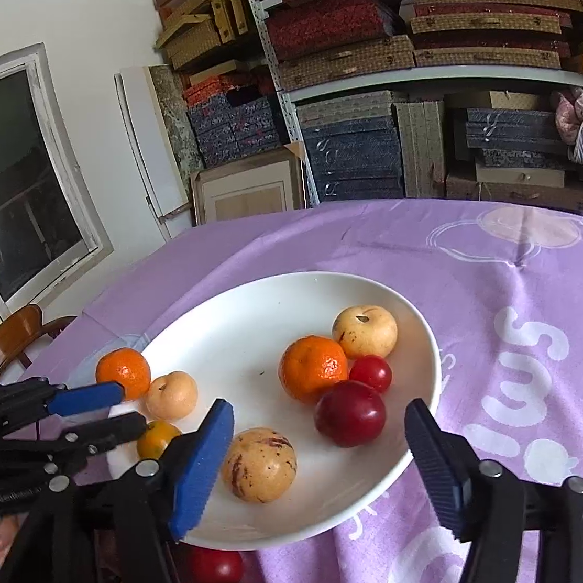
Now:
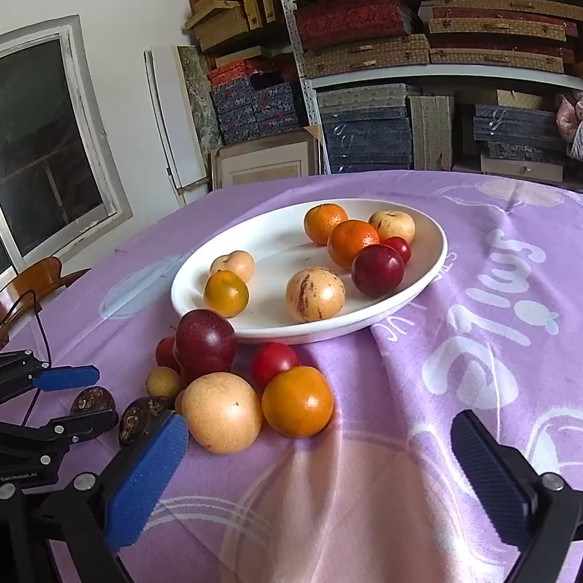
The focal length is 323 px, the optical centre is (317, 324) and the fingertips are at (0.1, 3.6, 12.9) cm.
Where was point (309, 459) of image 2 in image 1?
out of view
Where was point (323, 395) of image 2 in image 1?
out of view
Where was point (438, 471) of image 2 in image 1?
out of view
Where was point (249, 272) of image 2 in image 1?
[191, 401]
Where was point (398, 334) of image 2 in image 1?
[366, 518]
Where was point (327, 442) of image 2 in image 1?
out of view
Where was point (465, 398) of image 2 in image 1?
out of view
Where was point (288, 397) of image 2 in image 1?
out of view
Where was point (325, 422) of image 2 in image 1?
out of view
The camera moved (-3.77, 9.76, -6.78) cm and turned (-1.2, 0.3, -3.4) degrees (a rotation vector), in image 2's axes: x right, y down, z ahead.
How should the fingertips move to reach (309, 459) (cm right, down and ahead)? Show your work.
Match in image 1: out of view, so can't triangulate
Depth ≈ 15.6 cm
Right of the camera ≈ -0.4 cm
Down from the camera ≈ 7.0 cm
From the fingertips = (right, down, depth) - fingertips = (-0.4, 7.0, 15.6) - (0.1, 3.6, 12.9) = (-0.5, 3.4, 2.7) cm
Between the fingers? no
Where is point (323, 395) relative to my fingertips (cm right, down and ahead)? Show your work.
Match in image 1: out of view, so can't triangulate
Depth ≈ 16.2 cm
Right of the camera = (x - centre x) × depth / focal length = (323 - 317) × 16.2 / 323 = 0.3 cm
Down from the camera = (y - centre y) × depth / focal length = (395 - 324) × 16.2 / 323 = 3.6 cm
From the fingertips = (right, down, depth) - fingertips = (0.3, 3.6, 16.2) - (0.1, 3.6, 12.9) = (0.2, 0.0, 3.3) cm
Between the fingers? no
